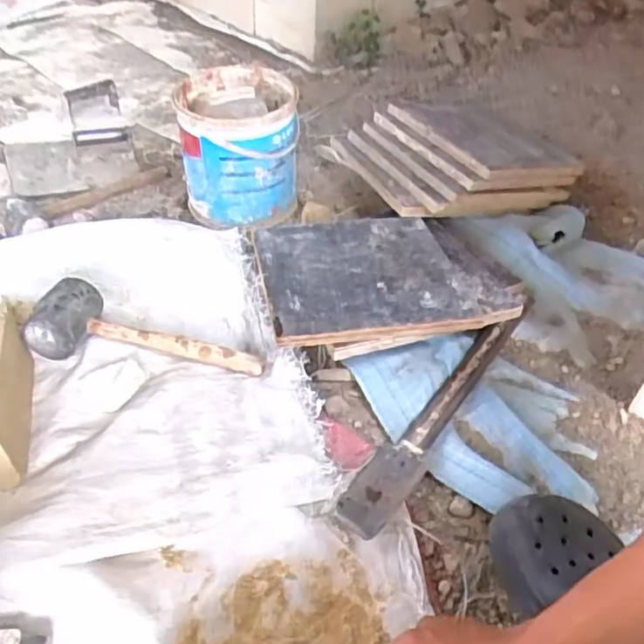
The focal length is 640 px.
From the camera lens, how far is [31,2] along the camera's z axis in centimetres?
141.1

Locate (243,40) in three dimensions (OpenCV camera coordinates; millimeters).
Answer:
(-173, -623, 1422)

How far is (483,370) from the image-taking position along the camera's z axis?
2.597ft

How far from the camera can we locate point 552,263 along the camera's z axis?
0.928 metres

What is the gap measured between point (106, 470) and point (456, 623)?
1.223ft

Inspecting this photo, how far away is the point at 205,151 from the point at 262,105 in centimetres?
10.6

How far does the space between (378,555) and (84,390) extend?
37.8 cm

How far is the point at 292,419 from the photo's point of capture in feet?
2.370

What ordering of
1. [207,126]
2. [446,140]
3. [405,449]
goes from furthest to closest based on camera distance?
1. [446,140]
2. [207,126]
3. [405,449]

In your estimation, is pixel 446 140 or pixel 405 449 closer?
pixel 405 449

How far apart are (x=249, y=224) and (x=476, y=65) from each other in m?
0.764

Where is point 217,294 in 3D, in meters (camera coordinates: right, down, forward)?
(-0.140, -0.037, 0.862)

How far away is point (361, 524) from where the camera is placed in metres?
0.645

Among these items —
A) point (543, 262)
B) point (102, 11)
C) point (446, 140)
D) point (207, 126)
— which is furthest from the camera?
point (102, 11)

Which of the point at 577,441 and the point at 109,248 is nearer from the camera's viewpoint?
the point at 577,441

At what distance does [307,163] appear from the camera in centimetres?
111.4

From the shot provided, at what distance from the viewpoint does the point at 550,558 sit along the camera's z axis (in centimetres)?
57.3

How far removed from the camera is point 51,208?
37.21 inches

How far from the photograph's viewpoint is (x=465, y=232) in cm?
94.8

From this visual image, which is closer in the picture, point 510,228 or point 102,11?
point 510,228

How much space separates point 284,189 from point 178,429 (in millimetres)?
409

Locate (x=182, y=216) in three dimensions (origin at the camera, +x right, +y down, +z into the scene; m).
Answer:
(-0.212, -0.160, 0.977)

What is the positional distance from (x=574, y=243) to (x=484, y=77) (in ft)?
1.925
